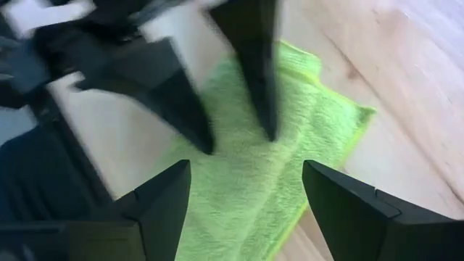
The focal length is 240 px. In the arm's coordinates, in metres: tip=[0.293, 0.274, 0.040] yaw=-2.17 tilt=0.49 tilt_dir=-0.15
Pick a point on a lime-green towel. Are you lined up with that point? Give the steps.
Lime-green towel: pixel (269, 181)
Spot straight below the gripper: (264, 164)
Error right in the picture ≈ 0.003 m
Error up in the picture ≈ -0.011 m
Picture right, in the arm's axes = (cos(yaw), sin(yaw)) = (cos(-2.17), sin(-2.17)) = (-0.564, -0.826)
Picture up, in the arm's axes = (-sin(yaw), cos(yaw)) = (0.826, -0.564)
Move = error right × picture right + error up × picture up = 0.003 × (-0.564, -0.826) + (-0.011) × (0.826, -0.564) = (-0.011, 0.004) m
Goal = tip + move = (0.293, 0.274) + (-0.011, 0.004) = (0.282, 0.278) m
Distance to move = √((-0.011)² + 0.004²) = 0.012 m
Lined up (within 0.02 m)? 0.012 < 0.02, so yes
